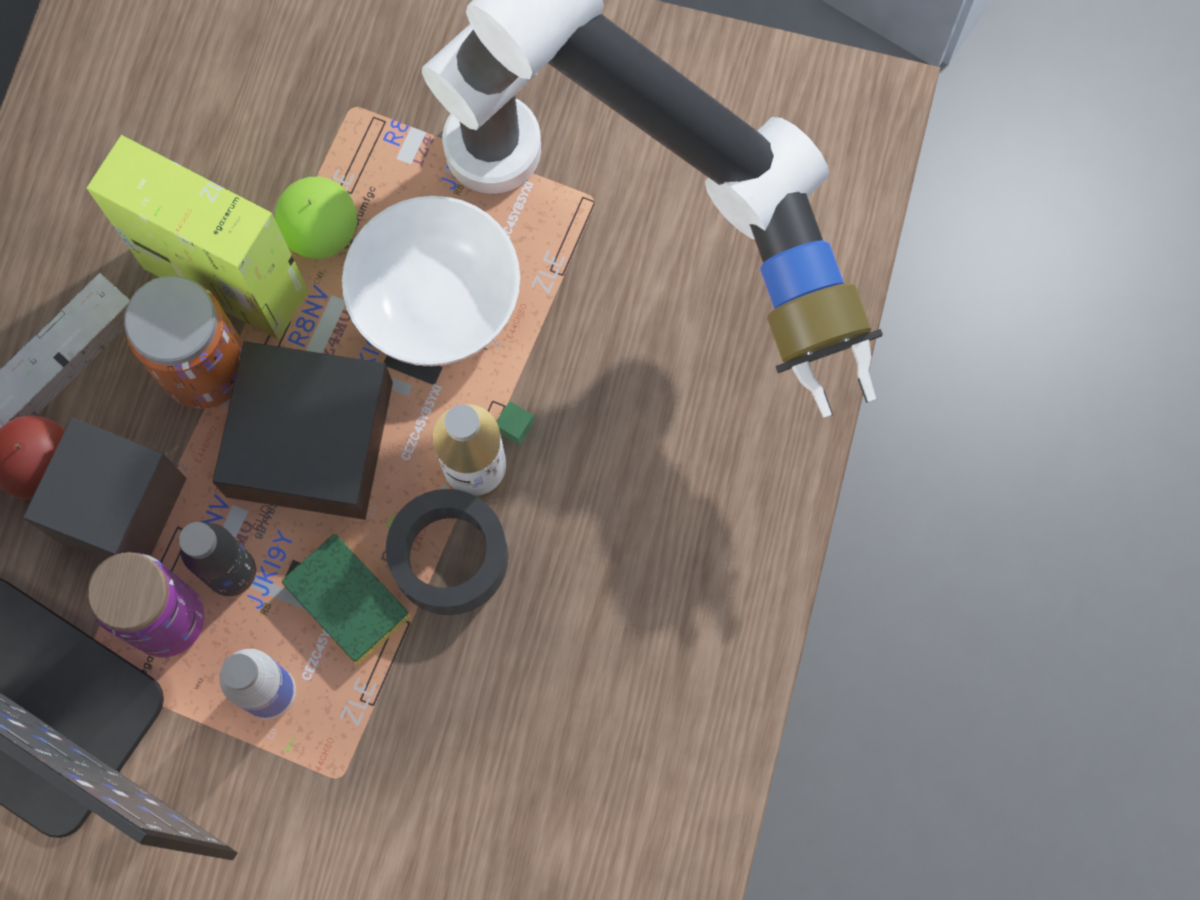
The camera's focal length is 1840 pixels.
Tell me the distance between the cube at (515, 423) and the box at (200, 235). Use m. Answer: 0.35
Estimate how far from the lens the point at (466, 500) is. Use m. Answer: 1.72
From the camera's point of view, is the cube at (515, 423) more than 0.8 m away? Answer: Yes.
